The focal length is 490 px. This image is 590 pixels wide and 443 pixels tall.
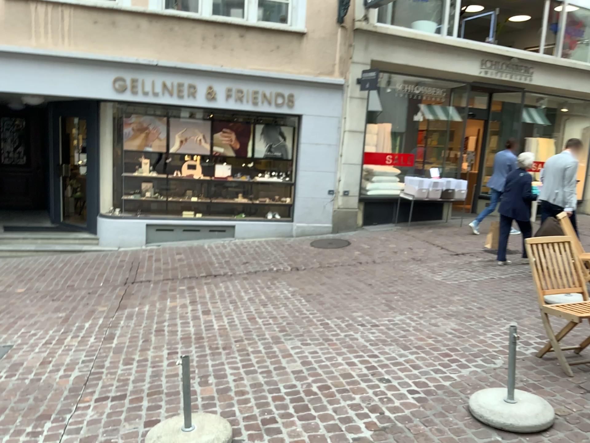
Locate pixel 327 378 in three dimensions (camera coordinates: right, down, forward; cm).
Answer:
(26, 109, 342)

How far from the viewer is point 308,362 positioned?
12.2 ft

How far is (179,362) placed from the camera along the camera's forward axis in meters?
3.83

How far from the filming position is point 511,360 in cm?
260

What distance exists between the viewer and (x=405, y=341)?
4.09 metres

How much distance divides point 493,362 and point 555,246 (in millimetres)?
1056

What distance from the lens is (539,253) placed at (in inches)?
153

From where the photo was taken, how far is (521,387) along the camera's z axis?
316 cm

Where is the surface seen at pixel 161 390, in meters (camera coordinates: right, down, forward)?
(-0.88, 1.15, 3.36)

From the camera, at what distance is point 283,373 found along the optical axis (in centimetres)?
352

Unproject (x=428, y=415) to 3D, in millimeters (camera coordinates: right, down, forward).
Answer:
(810, 1132, 2883)

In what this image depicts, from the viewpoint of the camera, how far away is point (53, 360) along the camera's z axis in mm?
4043

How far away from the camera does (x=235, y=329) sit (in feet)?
14.9

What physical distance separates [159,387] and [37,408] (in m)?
0.77
